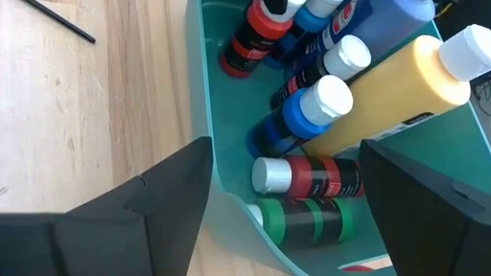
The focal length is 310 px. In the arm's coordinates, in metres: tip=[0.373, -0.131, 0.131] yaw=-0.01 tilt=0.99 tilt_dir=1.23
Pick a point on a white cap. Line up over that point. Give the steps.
White cap: at (471, 54)
Spot straight below the gripper: (226, 200)
Offset right in the image ≈ 0.104 m
Offset up in the image ≈ 0.070 m
Image right, in the arm's axes = (cos(yaw), sin(yaw)) = (cos(-0.01), sin(-0.01)) = (1.000, -0.010)
Image up, in the arm's axes = (-sin(yaw), cos(yaw)) = (0.010, 1.000)
Move = offset right × image right + offset up × image up = 0.104 × (1.000, -0.010) + 0.070 × (0.010, 1.000) = (0.105, 0.069) m
New position = tip + move = (0.373, -0.131) + (0.105, 0.069) = (0.478, -0.062) m
Length of the move = √(0.105² + 0.069²) = 0.126 m
Lined up to begin with (within 0.02 m)? 0.126 ≥ 0.02, so no
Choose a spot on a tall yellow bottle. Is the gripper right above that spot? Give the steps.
Tall yellow bottle: at (415, 87)
Spot straight below the gripper: (226, 200)
Offset right in the image ≈ 0.095 m
Offset up in the image ≈ 0.065 m
Image right, in the arm's axes = (cos(yaw), sin(yaw)) = (cos(-0.01), sin(-0.01)) = (1.000, -0.010)
Image up, in the arm's axes = (-sin(yaw), cos(yaw)) = (0.010, 1.000)
Move = offset right × image right + offset up × image up = 0.095 × (1.000, -0.010) + 0.065 × (0.010, 1.000) = (0.096, 0.064) m
New position = tip + move = (0.373, -0.131) + (0.096, 0.064) = (0.469, -0.067) m
Length of the move = √(0.096² + 0.064²) = 0.115 m
Lined up (within 0.02 m)? 0.115 ≥ 0.02, so no
